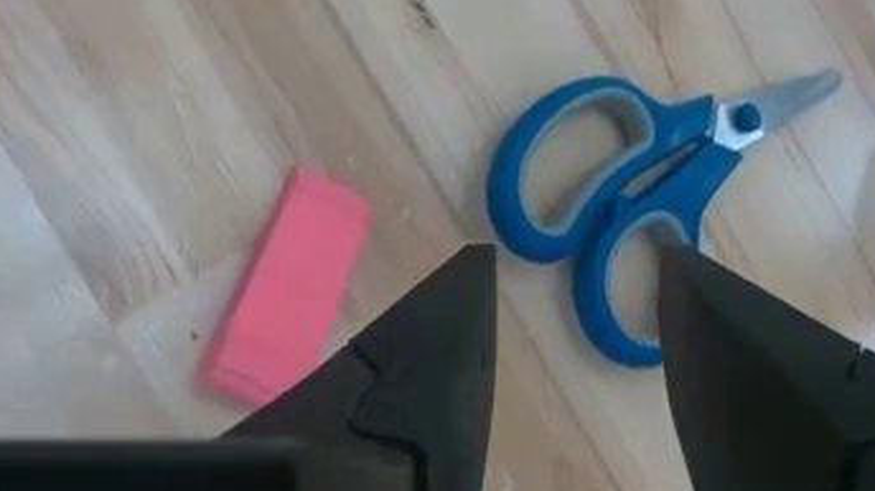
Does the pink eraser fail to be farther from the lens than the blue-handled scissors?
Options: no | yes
yes
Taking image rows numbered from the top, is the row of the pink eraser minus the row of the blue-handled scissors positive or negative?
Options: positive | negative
positive
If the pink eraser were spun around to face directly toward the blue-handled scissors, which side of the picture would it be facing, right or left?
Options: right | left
right
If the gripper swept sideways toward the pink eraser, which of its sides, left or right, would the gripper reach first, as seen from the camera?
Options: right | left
right
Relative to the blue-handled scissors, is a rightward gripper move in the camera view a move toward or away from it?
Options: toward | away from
toward
